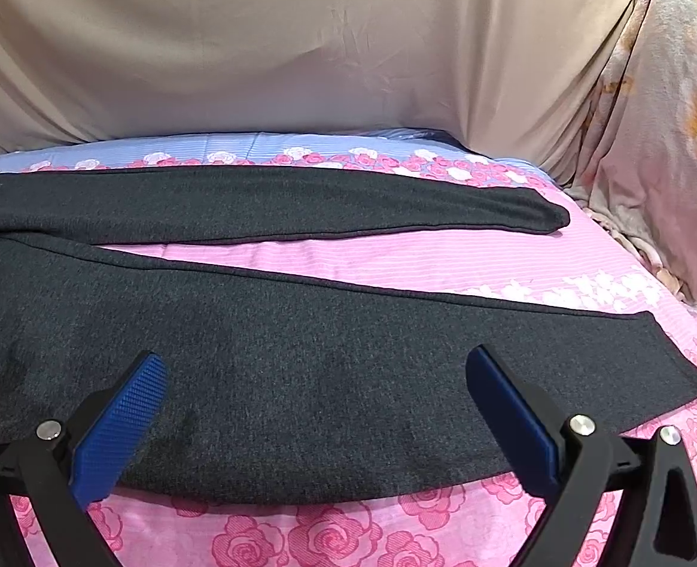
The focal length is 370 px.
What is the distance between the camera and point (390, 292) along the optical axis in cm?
25.9

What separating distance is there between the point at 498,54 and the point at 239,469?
1.882ft

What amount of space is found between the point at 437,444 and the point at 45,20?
1.983 feet

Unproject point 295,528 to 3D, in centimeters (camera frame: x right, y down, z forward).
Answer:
(-1.9, 10.5, 13.0)

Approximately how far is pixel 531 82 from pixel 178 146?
0.55 m

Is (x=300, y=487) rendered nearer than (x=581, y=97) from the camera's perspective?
Yes

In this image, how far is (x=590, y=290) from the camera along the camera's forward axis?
0.31 meters

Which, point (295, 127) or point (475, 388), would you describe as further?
point (295, 127)

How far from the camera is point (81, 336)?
0.18 metres

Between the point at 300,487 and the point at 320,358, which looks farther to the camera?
the point at 320,358

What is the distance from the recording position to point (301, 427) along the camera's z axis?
16.9cm

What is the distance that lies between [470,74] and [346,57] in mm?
192

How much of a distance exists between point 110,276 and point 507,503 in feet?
0.93

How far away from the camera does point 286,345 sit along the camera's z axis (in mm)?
210

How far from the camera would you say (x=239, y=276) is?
250 mm

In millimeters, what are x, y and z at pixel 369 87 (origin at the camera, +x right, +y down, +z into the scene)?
(35, -281, 478)

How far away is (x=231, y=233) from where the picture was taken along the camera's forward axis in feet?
0.95

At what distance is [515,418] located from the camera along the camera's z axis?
0.272ft

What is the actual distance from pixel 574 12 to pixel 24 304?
77.5 cm

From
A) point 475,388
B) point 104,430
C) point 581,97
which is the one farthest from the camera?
point 581,97

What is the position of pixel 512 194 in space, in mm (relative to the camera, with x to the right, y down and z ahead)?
(206, -104, 418)

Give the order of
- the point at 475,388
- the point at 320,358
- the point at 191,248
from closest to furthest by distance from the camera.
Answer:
the point at 475,388 → the point at 320,358 → the point at 191,248

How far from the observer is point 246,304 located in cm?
22.9
